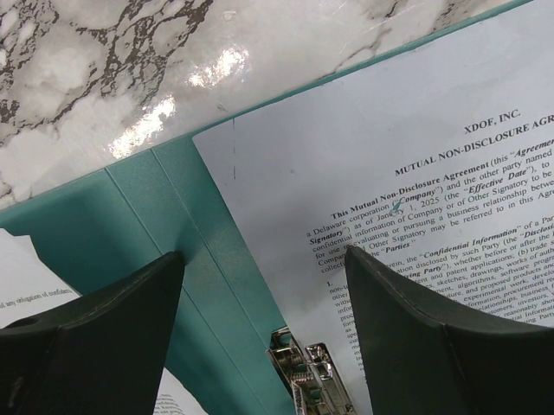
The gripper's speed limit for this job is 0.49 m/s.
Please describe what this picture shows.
Two black gripper fingers reach over a teal folder holding printed papers and a metal clip, all lying on a marble-patterned surface.

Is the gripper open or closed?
The gripper is open, with a clear gap between its two fingers.

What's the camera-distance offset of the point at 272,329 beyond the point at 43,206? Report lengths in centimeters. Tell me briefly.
Around 3.1 cm deeper.

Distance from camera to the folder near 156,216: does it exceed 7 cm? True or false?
True.

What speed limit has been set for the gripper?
The speed limit is 0.49 m/s.

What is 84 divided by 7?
84 divided by 7 is 12.

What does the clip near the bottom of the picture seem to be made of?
It seems to be made of shiny metal.

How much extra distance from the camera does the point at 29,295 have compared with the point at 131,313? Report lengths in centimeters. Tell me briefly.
by 6.5 cm

